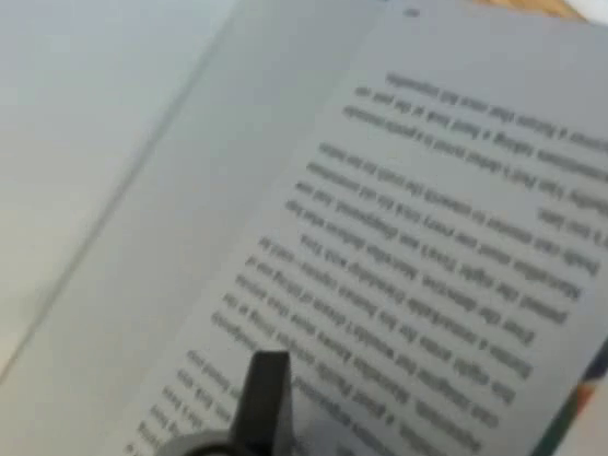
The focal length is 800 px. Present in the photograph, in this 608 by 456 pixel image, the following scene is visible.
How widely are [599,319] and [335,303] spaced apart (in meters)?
0.06

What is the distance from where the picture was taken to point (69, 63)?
23.3 centimetres

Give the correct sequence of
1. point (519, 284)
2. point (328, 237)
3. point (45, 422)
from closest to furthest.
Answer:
1. point (519, 284)
2. point (328, 237)
3. point (45, 422)

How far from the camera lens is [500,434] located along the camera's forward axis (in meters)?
0.13

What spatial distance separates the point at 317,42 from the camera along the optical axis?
0.21m

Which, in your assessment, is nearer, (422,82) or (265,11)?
(422,82)

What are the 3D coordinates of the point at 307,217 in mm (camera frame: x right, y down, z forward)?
(1, -2, 184)

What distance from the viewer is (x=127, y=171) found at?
24.5 cm

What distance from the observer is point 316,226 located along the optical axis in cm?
18.0

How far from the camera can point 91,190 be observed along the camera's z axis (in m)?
0.24

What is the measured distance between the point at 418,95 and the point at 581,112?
0.134 ft

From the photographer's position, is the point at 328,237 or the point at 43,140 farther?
the point at 43,140

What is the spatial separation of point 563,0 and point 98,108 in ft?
0.71

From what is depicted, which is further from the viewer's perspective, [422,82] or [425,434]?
[422,82]

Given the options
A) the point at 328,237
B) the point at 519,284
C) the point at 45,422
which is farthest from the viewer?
the point at 45,422

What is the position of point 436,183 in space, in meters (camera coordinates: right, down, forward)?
(0.027, -0.009, 0.162)

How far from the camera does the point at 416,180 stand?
16.6 cm

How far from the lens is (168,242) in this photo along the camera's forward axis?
216 millimetres

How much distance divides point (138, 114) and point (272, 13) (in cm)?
5.0

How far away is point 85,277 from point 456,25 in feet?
0.41

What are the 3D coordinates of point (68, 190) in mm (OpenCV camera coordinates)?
(-67, -10, 238)

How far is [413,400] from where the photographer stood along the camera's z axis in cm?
14.4
